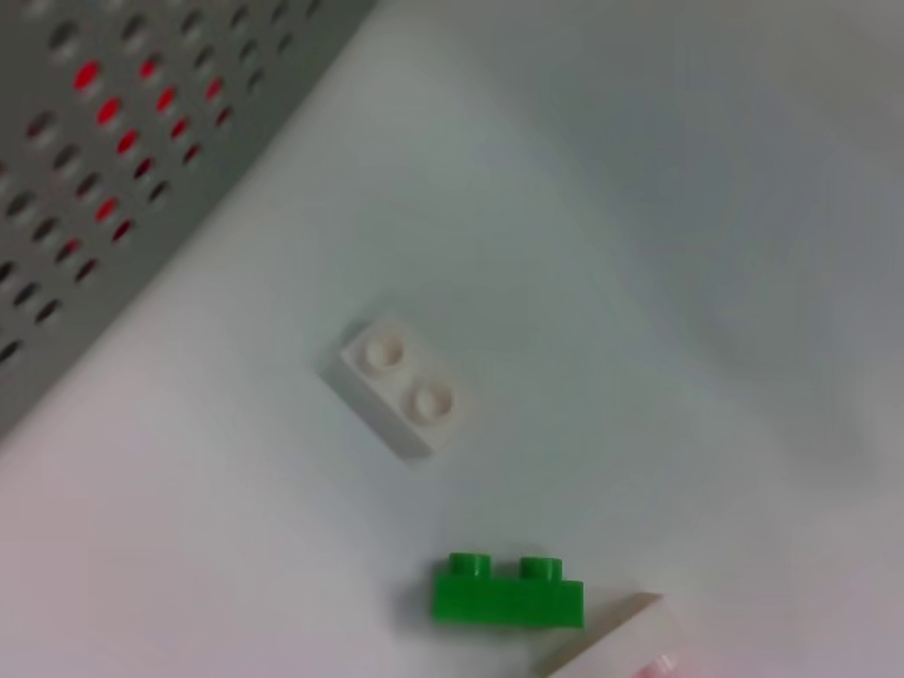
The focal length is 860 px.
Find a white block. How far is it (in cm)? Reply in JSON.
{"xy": [403, 386], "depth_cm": 19.4}
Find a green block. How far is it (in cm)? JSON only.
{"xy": [509, 591], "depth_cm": 18.2}
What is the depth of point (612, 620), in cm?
18.9
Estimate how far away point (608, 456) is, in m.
0.200
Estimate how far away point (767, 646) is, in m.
0.193
